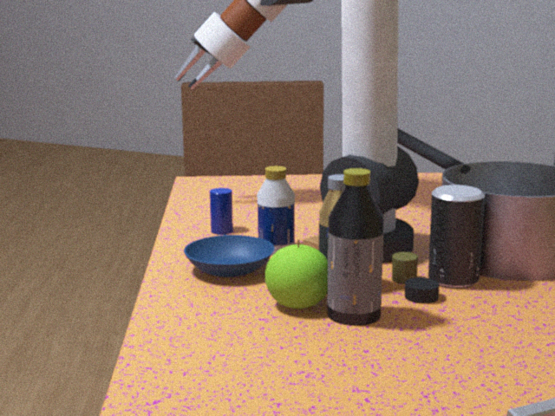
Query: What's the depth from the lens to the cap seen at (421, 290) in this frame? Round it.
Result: 104 cm from the camera.
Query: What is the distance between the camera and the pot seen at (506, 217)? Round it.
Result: 109 cm, roughly.
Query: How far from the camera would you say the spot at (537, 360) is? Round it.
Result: About 90 cm from the camera.
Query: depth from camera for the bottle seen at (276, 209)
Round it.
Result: 120 cm or so.
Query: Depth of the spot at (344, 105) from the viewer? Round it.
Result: I'd say 117 cm.
